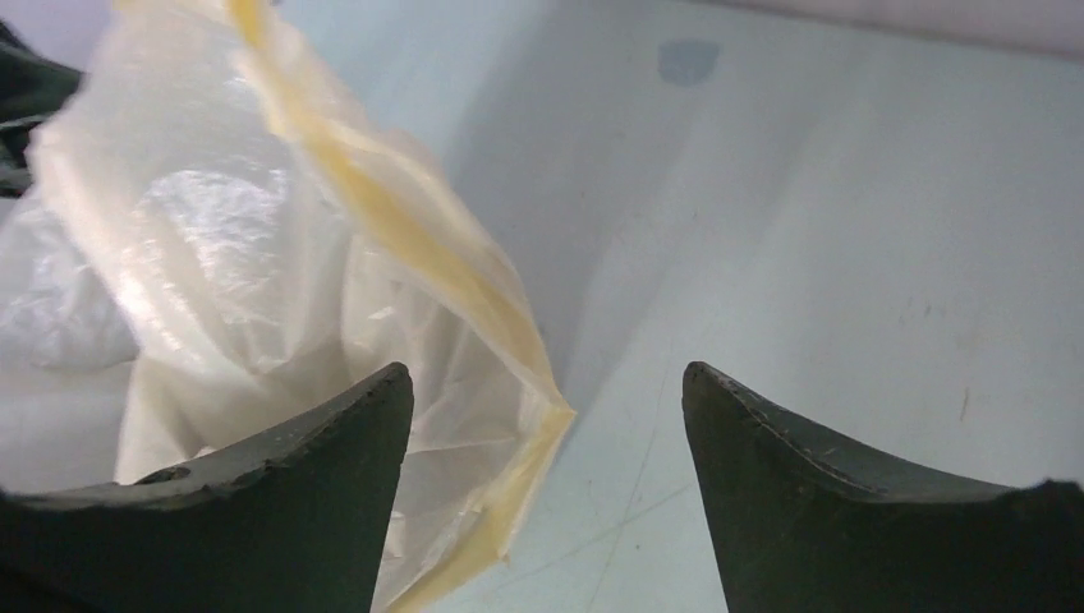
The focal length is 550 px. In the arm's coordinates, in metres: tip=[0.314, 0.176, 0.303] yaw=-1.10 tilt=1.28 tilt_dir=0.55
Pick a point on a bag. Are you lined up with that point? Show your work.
Bag: pixel (299, 264)
Where the gripper would land if lowered straight down: (645, 468)
Offset right in the picture ≈ -0.117 m
Offset up in the picture ≈ 0.064 m
Picture right, in the arm's axes = (cos(yaw), sin(yaw)) = (cos(-1.10), sin(-1.10)) = (0.454, -0.891)
Picture up, in the arm's axes = (-sin(yaw), cos(yaw)) = (0.891, 0.454)
Move = offset right × picture right + offset up × picture up = -0.117 × (0.454, -0.891) + 0.064 × (0.891, 0.454) = (0.004, 0.133) m
New position = tip + move = (0.314, 0.176) + (0.004, 0.133) = (0.318, 0.309) m
Length of the move = √(0.004² + 0.133²) = 0.133 m
Lined up (within 0.02 m)? 0.133 ≥ 0.02, so no
